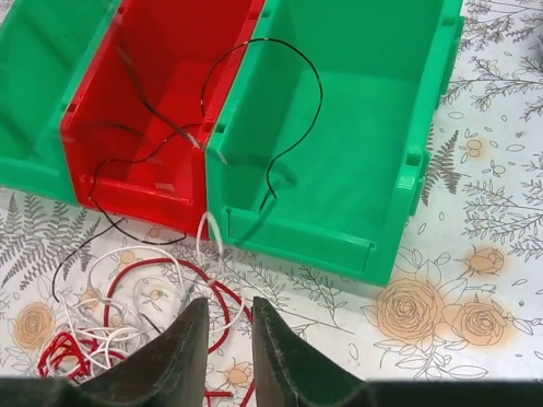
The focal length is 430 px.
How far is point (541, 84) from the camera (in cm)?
29.1
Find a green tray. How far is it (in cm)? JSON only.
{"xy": [381, 44], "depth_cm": 30.3}
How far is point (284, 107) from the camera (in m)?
0.33
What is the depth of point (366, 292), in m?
0.28
